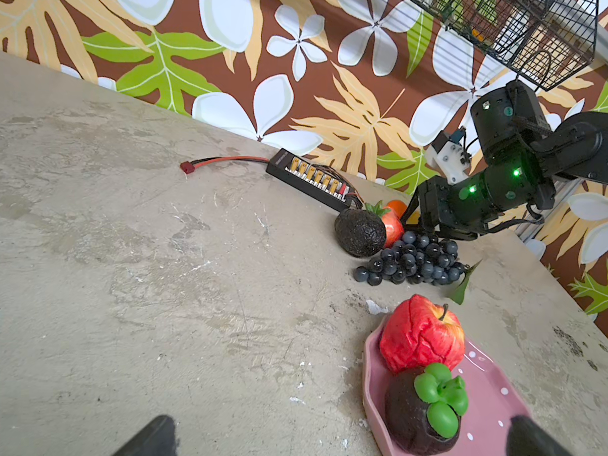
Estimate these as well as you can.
What depth would a depth sensor at the camera report for the dark fruit at (358,226) in centimetres?
42.6 centimetres
What depth would a depth sensor at the camera report for the red apple in centimetres?
29.3 centimetres
The dark fruit at (358,226) less wide than 10 centimetres? Return a boolean.
true
